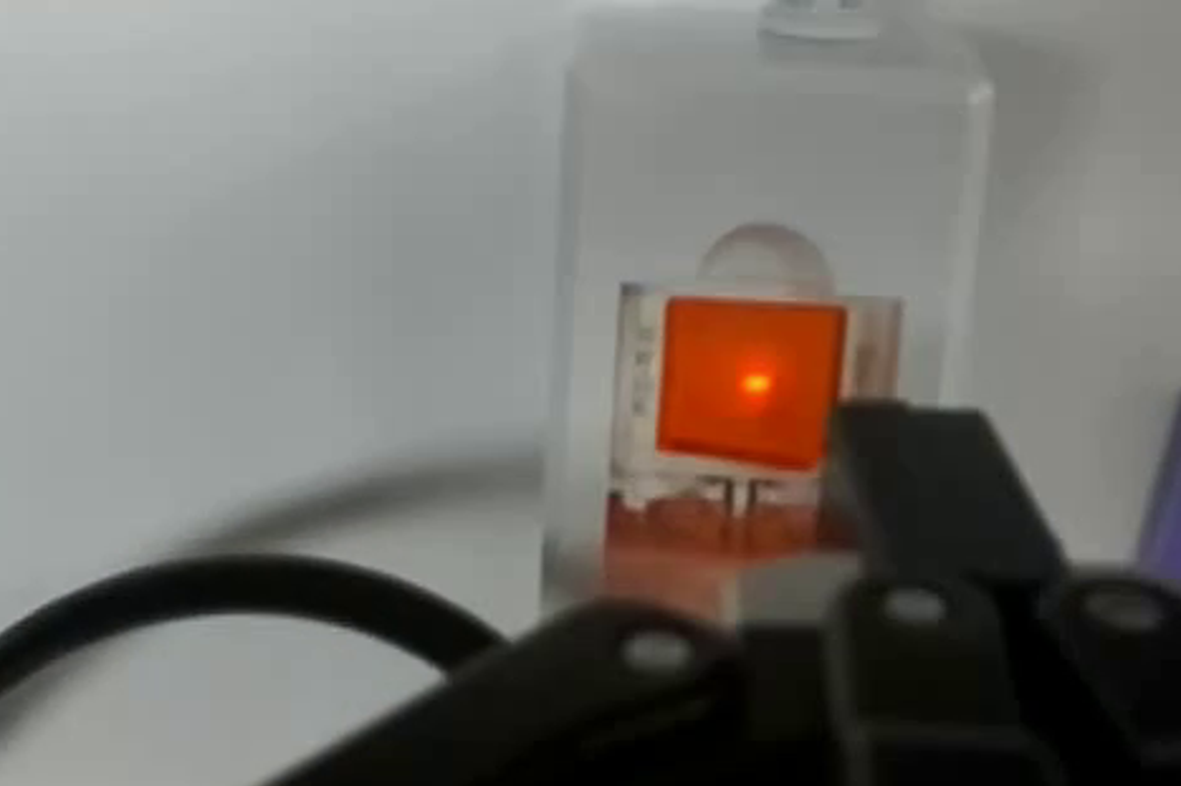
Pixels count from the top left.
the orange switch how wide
0.021 m
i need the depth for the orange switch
0.219 m
